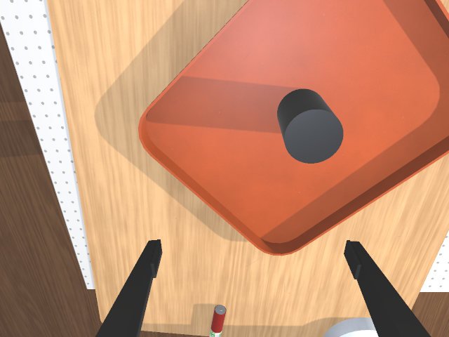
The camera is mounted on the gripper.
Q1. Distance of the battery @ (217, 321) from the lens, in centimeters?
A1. 39.2

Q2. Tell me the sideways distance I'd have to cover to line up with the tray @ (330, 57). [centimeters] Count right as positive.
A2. +6.7

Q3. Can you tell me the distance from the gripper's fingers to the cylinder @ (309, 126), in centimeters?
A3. 10.9

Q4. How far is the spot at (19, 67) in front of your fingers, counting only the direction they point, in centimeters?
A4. 16.7

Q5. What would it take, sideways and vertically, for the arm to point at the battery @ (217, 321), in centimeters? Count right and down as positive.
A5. -2.3, +24.3

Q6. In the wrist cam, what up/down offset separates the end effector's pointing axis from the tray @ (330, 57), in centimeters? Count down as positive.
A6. -5.5

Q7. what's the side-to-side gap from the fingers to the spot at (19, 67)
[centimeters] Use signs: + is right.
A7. -19.0

